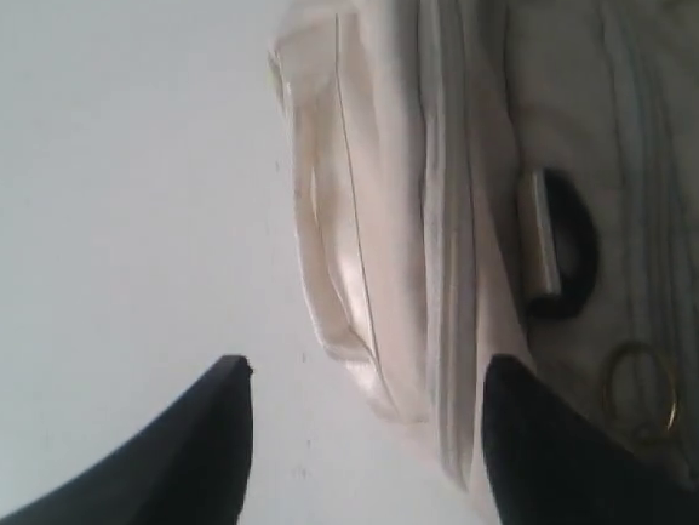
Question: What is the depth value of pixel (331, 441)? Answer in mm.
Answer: Estimated at 337 millimetres.

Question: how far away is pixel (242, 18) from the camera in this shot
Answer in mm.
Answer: The camera is 364 millimetres from pixel (242, 18).

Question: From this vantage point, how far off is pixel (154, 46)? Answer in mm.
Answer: I'd estimate 389 millimetres.

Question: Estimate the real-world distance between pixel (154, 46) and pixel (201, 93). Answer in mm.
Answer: Just about 52 millimetres.

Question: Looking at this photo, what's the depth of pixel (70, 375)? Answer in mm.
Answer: Roughly 392 millimetres from the viewpoint.

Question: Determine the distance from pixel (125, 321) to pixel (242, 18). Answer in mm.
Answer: Straight line: 203 millimetres.

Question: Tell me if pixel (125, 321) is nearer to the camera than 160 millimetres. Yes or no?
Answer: No.

